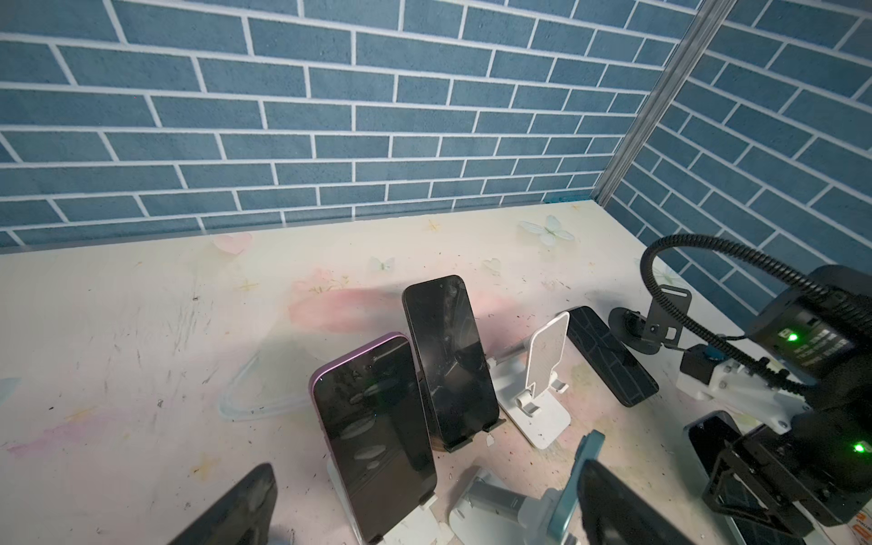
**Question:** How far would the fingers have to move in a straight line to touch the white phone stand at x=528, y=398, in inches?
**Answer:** 12.4 in

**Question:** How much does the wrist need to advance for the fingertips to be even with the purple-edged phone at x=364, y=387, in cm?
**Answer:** 9.4 cm

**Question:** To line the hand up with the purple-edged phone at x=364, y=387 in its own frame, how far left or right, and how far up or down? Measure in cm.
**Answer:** Left 3.7 cm, then down 5.1 cm

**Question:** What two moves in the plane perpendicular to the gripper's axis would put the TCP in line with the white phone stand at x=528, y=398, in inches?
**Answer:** Right 5.2 in, then down 7.2 in

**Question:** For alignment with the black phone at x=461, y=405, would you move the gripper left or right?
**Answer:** Right

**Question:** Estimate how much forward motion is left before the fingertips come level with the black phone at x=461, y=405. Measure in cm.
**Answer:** 16.1 cm

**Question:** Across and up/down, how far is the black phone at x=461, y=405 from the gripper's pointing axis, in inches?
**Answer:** Right 1.5 in, then down 5.3 in

